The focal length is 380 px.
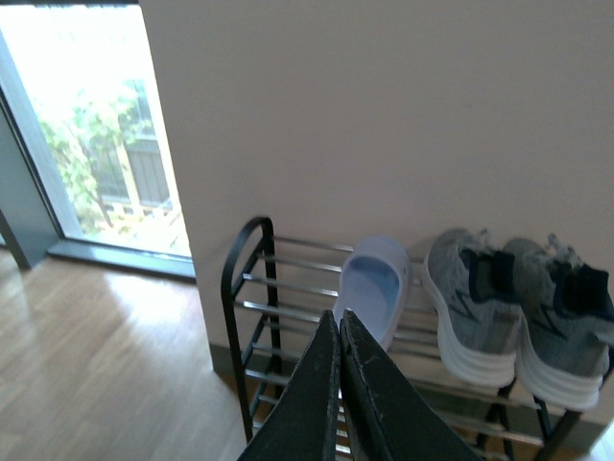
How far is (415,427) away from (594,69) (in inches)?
23.21

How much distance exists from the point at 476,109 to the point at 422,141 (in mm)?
83

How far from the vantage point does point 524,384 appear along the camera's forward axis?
0.431 meters

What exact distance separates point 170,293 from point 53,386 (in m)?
0.445

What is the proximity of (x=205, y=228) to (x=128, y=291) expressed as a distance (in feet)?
2.617

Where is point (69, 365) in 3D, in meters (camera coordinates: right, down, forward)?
(-0.705, 0.387, 1.122)

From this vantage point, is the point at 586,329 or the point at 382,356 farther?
the point at 586,329

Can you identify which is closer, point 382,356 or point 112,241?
point 382,356

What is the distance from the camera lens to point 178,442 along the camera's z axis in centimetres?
92.3

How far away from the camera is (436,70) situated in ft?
1.701

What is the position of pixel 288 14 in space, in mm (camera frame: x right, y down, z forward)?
(-26, -304, 525)

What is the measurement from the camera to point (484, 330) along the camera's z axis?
1.324 feet

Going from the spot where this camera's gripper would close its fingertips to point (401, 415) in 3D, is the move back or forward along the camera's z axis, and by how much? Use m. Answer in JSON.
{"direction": "back", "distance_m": 0.036}

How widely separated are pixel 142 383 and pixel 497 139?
1.060m

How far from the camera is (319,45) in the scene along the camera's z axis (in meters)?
0.536

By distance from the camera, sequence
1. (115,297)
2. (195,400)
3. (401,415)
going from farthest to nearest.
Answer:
(115,297) > (195,400) > (401,415)

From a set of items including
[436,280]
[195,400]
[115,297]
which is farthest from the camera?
[115,297]

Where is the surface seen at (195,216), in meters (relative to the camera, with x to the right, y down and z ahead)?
(-0.224, -0.037, 0.764)

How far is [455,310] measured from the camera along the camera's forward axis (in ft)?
1.461

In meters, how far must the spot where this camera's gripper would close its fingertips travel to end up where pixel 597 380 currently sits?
0.427

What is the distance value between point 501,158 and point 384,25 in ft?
0.829

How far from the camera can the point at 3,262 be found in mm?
1524

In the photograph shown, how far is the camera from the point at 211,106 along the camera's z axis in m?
0.624

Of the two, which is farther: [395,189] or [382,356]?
[395,189]

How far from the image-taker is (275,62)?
0.562m

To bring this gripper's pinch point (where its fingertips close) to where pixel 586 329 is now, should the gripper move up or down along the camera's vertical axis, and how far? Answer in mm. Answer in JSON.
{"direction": "down", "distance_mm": 70}

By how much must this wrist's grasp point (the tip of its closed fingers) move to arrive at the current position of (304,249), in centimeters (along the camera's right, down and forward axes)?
(-1.3, 0.4, 61.7)
